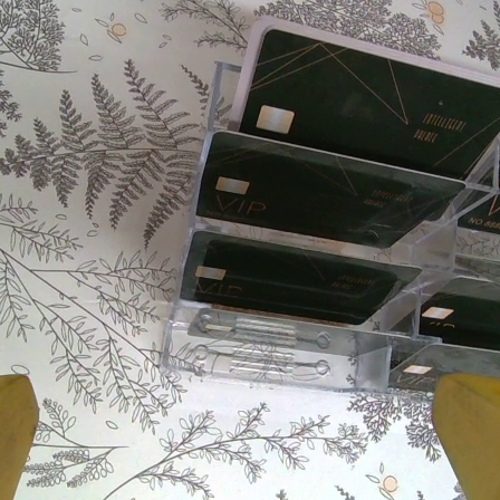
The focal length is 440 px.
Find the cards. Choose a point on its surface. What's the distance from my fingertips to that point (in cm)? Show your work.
Where the fingertips would meet: pixel (251, 392), depth ≈ 9.4 cm
Cards: pixel (374, 109), depth ≈ 13.9 cm
Forward = object depth − fingertip depth = 13.9 − 9.4 = 4.5 cm
Right of the fingertips ≈ 4.1 cm
Down from the fingertips ≈ -7.4 cm
Distance = √(forward² + right² + down²) = √(4.5² + 4.1² + (-7.4)²) = 9.6 cm
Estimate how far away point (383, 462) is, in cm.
21.5
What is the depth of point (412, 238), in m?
0.18
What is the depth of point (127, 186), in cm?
21.9
